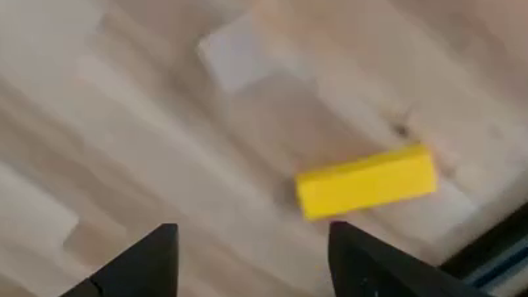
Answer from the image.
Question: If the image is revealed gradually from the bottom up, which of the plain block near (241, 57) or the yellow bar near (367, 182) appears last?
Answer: The plain block.

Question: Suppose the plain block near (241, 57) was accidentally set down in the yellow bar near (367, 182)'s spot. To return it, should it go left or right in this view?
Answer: Left.

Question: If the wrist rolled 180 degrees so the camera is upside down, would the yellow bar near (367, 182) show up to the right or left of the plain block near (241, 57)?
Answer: Left.

